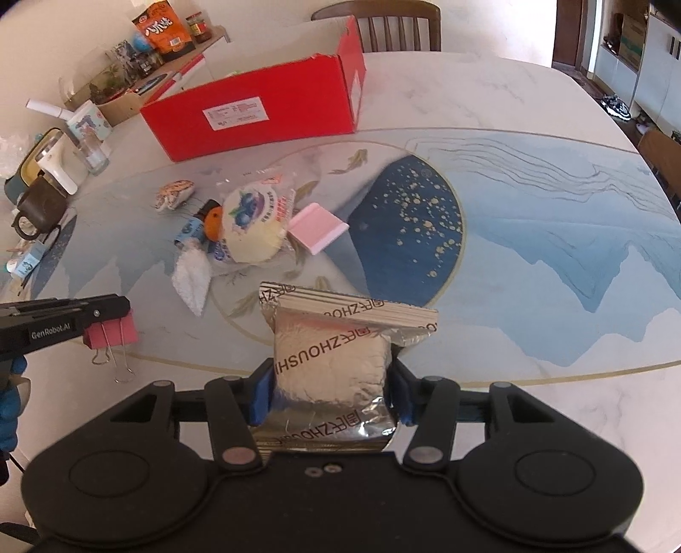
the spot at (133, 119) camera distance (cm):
62.4
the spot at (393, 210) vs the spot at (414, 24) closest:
spot at (393, 210)
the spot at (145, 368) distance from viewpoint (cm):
25.1
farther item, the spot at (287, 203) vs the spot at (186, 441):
spot at (287, 203)
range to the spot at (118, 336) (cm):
21.9
